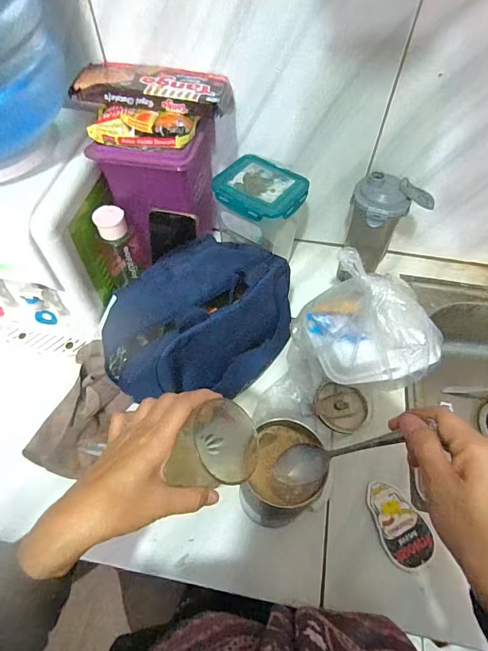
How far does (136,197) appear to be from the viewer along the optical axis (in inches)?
23.65

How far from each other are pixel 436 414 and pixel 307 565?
29.7 cm

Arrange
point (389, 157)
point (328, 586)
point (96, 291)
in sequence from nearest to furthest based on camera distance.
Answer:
point (328, 586), point (389, 157), point (96, 291)

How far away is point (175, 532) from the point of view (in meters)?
0.49

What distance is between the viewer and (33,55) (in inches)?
17.55

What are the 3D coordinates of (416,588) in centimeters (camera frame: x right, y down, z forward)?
(20.3, 31.0, 45.7)

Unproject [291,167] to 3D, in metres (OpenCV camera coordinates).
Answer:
(0.079, -0.261, 0.641)

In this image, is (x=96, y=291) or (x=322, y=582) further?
(x=96, y=291)

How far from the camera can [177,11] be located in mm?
490

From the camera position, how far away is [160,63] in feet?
1.79

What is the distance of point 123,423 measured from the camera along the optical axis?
347 millimetres

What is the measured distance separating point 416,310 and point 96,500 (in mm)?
419

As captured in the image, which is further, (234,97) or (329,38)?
(234,97)

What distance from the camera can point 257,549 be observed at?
1.612 ft

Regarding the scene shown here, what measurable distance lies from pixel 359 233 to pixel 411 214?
12.4 centimetres

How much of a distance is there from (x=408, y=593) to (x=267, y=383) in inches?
12.17

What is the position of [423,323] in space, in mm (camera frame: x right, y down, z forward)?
(233, -3, 502)

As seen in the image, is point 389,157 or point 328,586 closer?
point 328,586

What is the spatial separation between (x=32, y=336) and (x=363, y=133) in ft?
2.29

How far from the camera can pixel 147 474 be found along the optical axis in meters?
0.29

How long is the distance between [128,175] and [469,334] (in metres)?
0.70

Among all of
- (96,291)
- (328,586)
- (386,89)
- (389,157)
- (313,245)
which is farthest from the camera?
(313,245)

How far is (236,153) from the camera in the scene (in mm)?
635
